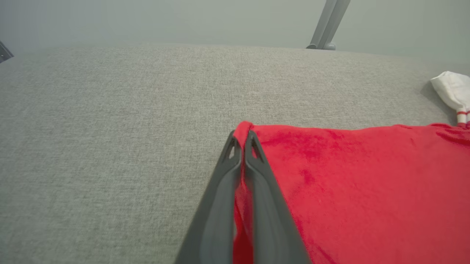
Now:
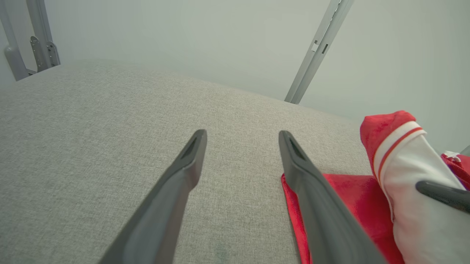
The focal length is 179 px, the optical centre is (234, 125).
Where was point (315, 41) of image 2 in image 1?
out of view
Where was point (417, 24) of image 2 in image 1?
out of view
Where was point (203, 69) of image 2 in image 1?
[193, 22]
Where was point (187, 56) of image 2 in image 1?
[164, 8]
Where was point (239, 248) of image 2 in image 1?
out of view
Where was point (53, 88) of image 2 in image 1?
out of view
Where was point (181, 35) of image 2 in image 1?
out of view
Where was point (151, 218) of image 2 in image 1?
on the gripper
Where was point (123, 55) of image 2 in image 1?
[82, 29]
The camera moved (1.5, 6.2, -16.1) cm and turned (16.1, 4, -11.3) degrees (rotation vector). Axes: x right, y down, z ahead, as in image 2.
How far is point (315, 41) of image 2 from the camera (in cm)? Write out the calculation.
Same point in image 1: out of view, so can't triangulate
Depth by eye ≈ 65.1 cm
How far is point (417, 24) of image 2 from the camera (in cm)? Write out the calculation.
Same point in image 1: out of view, so can't triangulate
Depth by eye ≈ 59.9 cm
